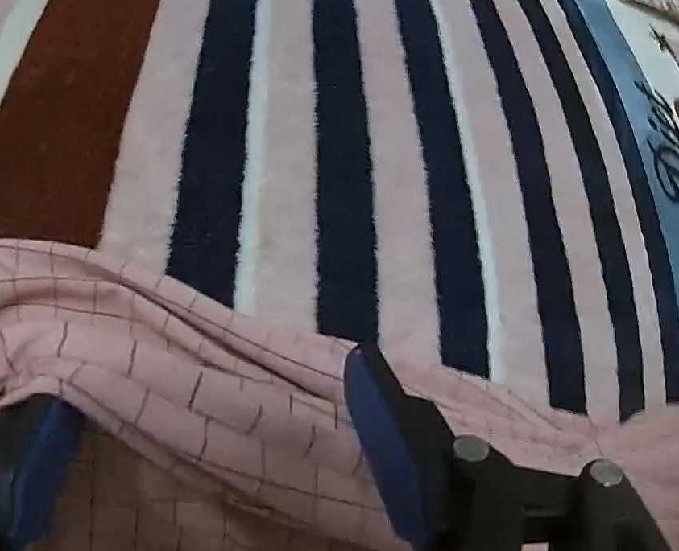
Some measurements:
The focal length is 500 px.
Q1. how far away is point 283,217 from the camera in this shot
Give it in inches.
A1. 9.6 in

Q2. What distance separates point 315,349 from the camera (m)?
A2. 0.198 m

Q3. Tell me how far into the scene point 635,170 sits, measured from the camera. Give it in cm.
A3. 36.4 cm

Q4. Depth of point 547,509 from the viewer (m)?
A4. 0.077 m

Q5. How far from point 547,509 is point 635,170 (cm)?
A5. 38.2 cm

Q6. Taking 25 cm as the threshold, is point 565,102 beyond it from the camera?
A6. Yes

